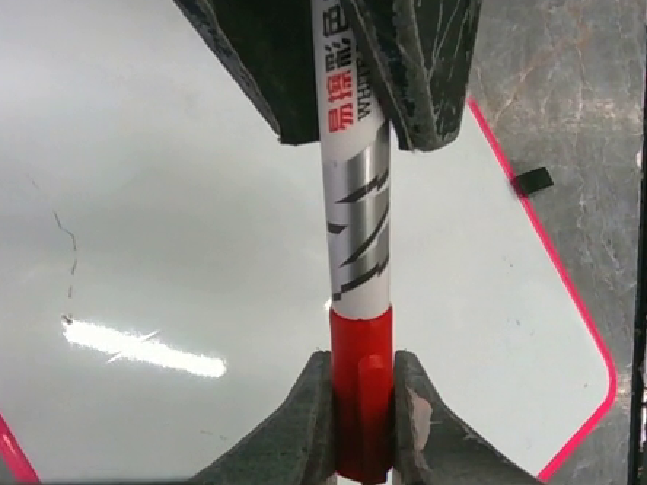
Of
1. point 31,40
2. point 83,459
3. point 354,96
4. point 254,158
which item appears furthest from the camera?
point 254,158

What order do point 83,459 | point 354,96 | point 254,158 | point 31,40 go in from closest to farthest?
1. point 354,96
2. point 83,459
3. point 31,40
4. point 254,158

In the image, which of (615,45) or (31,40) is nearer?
(31,40)

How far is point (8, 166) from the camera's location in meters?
0.243

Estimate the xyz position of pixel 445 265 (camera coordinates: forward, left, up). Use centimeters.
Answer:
(33.0, -6.5, -1.2)

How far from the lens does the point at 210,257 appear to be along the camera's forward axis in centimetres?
26.8

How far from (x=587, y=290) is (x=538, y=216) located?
0.193 feet

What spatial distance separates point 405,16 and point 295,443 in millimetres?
60

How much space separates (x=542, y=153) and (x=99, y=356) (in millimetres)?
295

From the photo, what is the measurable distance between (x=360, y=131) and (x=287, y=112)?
0.54 inches

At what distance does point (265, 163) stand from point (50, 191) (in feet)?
0.303

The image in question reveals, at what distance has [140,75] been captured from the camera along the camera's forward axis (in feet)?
0.919

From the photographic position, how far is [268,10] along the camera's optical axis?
8.8 cm

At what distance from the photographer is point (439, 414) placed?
0.101 metres

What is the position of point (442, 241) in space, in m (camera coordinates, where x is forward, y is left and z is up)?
(0.334, -0.064, 0.001)

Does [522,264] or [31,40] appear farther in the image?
[522,264]

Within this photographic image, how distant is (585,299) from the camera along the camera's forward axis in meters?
0.399

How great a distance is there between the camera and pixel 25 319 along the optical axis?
0.230 metres

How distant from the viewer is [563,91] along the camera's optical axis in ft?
1.310

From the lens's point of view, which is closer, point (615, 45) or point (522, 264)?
point (522, 264)

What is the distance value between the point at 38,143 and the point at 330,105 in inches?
7.73

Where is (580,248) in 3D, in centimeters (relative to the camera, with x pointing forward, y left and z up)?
(39.9, -16.8, -0.4)

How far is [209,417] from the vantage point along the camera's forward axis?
24.8 cm
